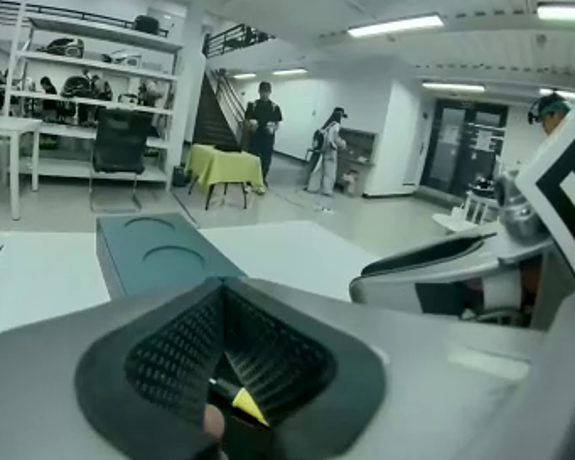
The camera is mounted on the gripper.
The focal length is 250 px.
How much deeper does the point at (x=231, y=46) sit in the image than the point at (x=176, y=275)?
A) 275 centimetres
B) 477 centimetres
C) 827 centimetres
B

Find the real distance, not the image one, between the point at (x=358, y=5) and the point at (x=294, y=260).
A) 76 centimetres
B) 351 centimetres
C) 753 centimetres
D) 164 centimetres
B

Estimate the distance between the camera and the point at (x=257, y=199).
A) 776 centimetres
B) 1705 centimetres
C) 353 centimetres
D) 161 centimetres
C

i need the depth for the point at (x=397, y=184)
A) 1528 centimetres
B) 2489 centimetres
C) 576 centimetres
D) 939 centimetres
C

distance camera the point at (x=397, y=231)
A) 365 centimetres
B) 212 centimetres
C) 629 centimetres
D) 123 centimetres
A

